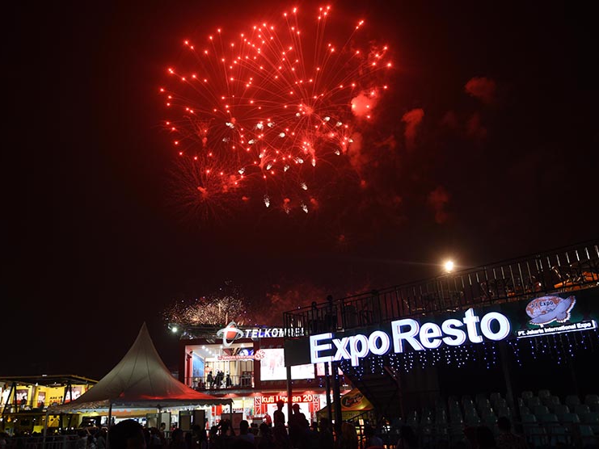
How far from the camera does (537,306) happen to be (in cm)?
1136

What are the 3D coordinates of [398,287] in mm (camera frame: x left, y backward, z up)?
(-3058, -14544, -1959)

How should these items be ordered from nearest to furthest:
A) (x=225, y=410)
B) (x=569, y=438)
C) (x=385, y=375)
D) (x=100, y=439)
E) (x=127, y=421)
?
1. (x=127, y=421)
2. (x=569, y=438)
3. (x=100, y=439)
4. (x=385, y=375)
5. (x=225, y=410)

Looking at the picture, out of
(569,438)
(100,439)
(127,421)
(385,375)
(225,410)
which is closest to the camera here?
(127,421)

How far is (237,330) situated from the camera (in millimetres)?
30809

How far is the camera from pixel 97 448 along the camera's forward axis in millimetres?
12527

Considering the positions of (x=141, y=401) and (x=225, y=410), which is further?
(x=225, y=410)

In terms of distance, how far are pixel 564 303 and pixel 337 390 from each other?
7.02m

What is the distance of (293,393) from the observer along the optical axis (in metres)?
31.2

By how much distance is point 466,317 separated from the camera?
1243 cm

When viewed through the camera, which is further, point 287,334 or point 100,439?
point 287,334

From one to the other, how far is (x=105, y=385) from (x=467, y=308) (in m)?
11.1

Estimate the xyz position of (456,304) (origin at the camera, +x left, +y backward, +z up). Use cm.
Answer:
(-477, -1440, -243)

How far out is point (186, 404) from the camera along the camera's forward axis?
1482 centimetres

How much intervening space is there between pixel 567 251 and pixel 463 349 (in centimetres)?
375

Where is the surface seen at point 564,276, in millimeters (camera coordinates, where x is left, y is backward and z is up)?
(-7308, -13099, -1442)

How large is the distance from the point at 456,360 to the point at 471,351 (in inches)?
24.1

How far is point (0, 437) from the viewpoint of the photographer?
13.7 meters

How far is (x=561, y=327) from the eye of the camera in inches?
430

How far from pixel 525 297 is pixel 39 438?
544 inches

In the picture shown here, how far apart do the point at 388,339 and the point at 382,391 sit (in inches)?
137

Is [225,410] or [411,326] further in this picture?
[225,410]

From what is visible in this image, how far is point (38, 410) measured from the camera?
61.4 ft
